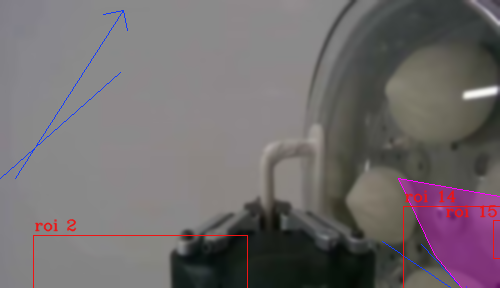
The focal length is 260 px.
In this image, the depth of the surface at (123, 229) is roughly 19 in.
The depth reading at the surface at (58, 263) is 18 in.
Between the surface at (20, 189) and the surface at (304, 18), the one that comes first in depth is the surface at (20, 189).
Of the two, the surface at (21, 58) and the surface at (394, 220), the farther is the surface at (21, 58).
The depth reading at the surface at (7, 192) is 18 in.
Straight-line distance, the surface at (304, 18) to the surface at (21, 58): 22 in.
